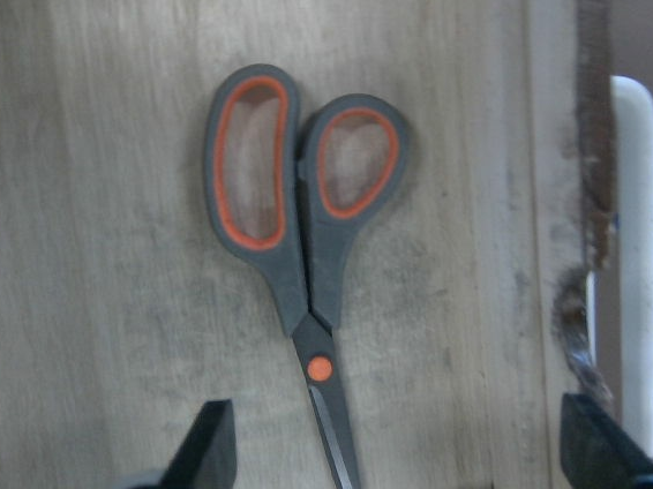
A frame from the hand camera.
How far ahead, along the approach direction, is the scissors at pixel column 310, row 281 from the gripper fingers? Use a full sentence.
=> The gripper's remaining advance to be level with the scissors at pixel column 310, row 281 is 60 mm.
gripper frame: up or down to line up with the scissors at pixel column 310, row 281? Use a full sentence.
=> In gripper coordinates, the vertical direction toward the scissors at pixel column 310, row 281 is up.
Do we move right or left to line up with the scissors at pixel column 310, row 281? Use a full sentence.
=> The side of the gripper that the scissors at pixel column 310, row 281 is on is the left.
